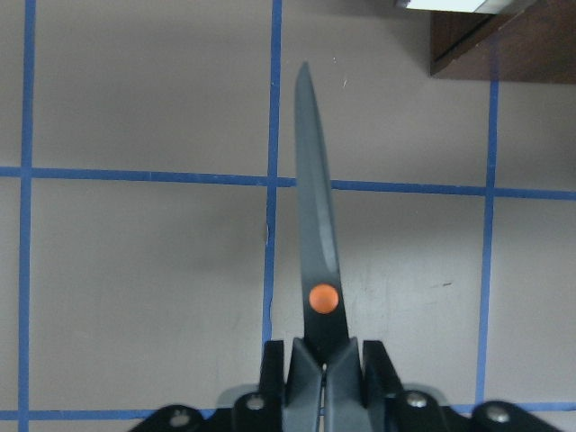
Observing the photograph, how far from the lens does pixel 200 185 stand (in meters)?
0.424

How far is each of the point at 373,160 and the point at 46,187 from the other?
0.331 metres

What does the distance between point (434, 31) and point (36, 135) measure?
1.356ft

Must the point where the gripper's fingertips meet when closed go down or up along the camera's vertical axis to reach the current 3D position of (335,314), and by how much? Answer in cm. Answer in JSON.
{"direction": "up", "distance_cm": 2.3}

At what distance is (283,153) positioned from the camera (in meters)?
0.432

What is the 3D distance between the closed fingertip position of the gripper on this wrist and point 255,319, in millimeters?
283

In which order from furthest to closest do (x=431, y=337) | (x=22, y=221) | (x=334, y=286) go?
(x=431, y=337) → (x=22, y=221) → (x=334, y=286)

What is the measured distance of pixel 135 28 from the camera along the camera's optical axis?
1.352 feet

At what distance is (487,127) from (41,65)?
462 mm

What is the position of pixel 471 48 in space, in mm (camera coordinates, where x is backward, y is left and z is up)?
(-357, -154, 144)

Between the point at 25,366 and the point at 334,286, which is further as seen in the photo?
the point at 25,366

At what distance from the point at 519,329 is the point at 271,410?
44.7cm

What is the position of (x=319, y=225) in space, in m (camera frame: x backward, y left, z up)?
(-0.151, -0.010, -0.004)

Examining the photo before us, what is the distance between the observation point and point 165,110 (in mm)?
418

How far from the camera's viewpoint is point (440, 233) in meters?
0.452

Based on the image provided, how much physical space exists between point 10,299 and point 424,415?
435 millimetres

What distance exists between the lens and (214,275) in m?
0.428

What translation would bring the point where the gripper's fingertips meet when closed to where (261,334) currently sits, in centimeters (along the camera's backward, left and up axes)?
(-27.5, 4.4, -6.6)

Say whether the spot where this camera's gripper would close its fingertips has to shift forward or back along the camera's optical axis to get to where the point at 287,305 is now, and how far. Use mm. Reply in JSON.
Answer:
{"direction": "forward", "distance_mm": 276}

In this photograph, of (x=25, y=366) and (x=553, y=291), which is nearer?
(x=25, y=366)

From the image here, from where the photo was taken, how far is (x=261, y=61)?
42.6cm

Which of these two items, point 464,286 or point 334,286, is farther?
point 464,286

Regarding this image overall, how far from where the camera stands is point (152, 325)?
0.424 m

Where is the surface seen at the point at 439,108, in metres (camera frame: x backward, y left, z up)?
(-0.446, -0.158, 0.115)

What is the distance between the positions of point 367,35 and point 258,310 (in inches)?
12.17

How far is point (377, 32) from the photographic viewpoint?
437 mm

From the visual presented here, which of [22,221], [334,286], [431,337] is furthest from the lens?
[431,337]
